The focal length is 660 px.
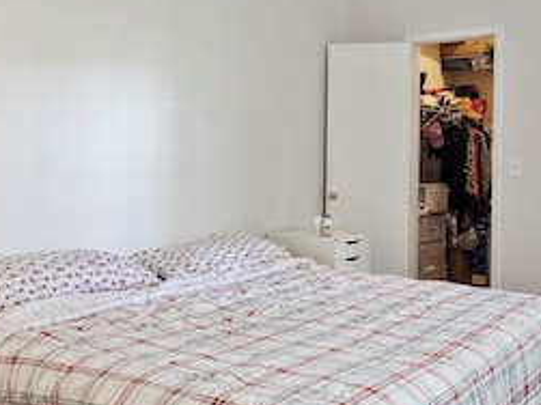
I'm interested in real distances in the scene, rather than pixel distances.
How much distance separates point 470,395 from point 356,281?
1.27 m

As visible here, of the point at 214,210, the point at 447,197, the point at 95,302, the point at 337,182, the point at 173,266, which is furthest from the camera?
the point at 447,197

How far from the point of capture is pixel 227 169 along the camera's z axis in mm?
4185

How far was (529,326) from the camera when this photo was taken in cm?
259

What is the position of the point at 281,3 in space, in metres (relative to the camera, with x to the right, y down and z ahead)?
(0.08, -1.38, 4.50)

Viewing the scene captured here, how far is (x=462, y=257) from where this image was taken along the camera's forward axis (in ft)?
19.4

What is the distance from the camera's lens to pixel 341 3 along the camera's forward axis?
5032 millimetres

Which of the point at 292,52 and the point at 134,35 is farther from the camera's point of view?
the point at 292,52

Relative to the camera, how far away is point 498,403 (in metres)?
2.26

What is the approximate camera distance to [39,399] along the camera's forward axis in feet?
7.28

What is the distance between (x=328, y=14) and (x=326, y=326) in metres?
3.05

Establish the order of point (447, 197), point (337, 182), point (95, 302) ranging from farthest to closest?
point (447, 197) > point (337, 182) > point (95, 302)

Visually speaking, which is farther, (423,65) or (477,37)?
(423,65)

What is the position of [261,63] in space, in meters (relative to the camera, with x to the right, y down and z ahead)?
(-0.05, -0.94, 4.38)

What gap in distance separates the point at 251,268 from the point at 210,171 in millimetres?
789

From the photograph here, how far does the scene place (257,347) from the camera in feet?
7.49

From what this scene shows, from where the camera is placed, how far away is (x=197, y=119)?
13.0 feet

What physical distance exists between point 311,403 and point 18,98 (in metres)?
2.14

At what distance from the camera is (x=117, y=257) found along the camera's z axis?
3268 mm

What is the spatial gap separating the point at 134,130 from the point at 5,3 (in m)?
0.91

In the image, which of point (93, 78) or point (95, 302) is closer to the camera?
point (95, 302)

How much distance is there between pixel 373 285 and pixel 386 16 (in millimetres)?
2440

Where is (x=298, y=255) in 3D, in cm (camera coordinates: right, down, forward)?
(19, 33, 435)
